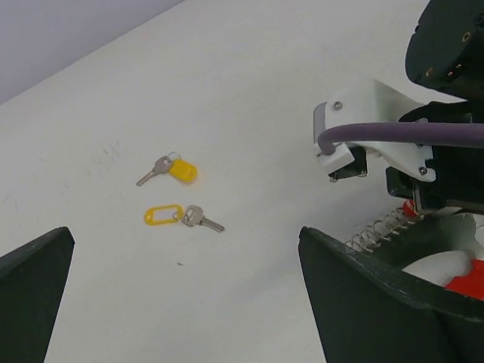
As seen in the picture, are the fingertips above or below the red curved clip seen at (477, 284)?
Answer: Above
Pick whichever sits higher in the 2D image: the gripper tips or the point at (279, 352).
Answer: The gripper tips
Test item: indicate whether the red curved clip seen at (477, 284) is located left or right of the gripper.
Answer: Right
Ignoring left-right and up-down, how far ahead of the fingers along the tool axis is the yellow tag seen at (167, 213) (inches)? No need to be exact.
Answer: 7 inches
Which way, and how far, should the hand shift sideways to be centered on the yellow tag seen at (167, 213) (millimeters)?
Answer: 22 millimeters to the left
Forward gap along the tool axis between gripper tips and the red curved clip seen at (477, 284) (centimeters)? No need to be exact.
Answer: 6 centimeters
